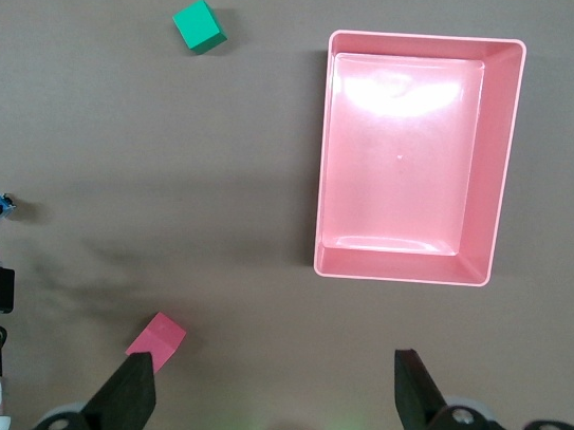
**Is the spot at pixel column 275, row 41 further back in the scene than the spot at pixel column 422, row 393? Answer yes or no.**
yes

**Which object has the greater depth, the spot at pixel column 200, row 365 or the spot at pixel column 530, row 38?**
the spot at pixel column 200, row 365

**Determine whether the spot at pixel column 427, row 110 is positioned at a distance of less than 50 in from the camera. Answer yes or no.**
yes

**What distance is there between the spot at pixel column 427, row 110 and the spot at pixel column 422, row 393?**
about 21.7 in

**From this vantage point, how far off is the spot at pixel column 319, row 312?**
about 27.1 in

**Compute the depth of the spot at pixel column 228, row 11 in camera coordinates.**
about 23.2 in

